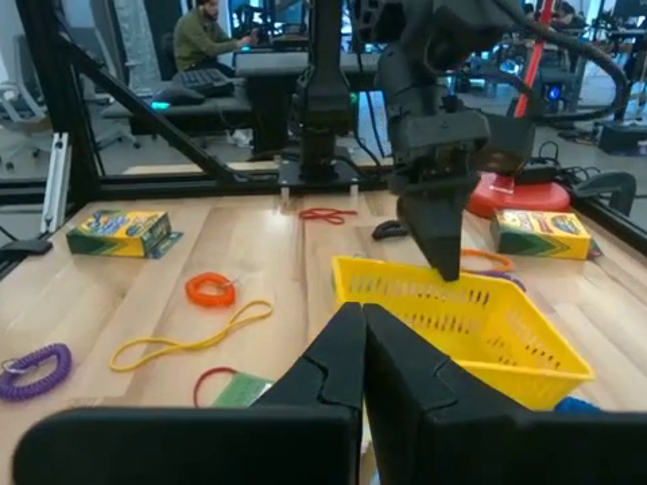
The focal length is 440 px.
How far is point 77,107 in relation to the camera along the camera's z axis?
2.066 ft

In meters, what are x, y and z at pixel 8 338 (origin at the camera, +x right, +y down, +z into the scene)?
(-0.278, 0.085, 0.384)

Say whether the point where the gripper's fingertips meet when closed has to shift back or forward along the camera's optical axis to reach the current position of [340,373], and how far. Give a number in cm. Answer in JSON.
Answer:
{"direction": "back", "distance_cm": 4.1}

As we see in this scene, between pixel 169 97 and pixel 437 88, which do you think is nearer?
pixel 437 88

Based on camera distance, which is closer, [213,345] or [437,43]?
[437,43]

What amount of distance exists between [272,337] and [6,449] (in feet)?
0.65

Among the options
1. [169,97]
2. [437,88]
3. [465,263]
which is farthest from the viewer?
[169,97]

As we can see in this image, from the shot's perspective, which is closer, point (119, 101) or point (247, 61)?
point (119, 101)

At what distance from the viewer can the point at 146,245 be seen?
1.683 feet

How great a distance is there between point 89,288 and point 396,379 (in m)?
0.46

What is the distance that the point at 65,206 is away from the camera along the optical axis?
2.056 feet

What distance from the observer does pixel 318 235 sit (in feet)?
1.84

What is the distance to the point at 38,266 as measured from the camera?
19.80 inches

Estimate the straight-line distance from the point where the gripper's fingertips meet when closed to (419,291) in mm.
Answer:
243

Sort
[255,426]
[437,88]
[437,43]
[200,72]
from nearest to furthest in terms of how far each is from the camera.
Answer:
[255,426] < [437,43] < [437,88] < [200,72]

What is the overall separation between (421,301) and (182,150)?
469mm

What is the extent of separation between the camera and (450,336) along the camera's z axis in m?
0.35

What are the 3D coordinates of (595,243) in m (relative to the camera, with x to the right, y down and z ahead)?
(0.322, 0.001, 0.511)

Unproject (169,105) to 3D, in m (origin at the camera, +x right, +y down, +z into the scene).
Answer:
(-0.376, -0.333, 1.065)

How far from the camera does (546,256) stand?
0.49 metres

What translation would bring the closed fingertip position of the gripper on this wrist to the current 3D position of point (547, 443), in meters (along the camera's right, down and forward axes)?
(0.006, -0.003, -0.075)

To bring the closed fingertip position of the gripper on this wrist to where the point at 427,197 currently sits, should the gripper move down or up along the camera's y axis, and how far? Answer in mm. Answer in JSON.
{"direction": "up", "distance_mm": 54}

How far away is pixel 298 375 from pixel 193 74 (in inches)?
53.87

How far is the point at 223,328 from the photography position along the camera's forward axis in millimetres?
392

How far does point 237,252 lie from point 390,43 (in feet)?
0.93

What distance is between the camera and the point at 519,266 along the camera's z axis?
479 millimetres

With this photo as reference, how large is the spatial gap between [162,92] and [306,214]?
0.69 meters
